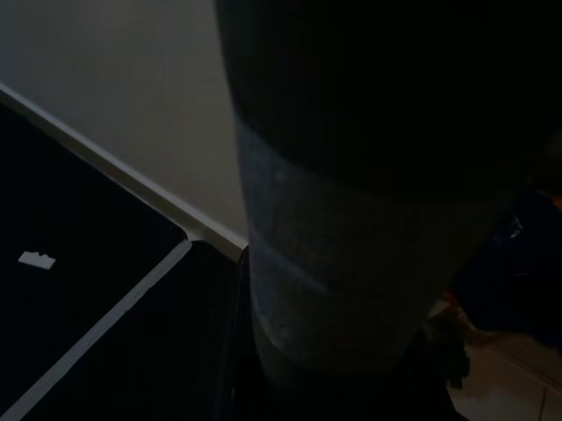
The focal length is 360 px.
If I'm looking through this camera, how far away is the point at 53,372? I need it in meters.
Approximately 0.666 meters.
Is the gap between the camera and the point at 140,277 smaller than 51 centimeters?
no
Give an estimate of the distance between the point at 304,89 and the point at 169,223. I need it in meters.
Approximately 0.836 meters.
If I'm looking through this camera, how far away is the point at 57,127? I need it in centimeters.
90.4 centimeters or so.
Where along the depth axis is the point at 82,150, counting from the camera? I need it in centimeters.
Maybe 90.0 centimeters.
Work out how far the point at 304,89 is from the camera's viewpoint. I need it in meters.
About 0.078 meters from the camera.
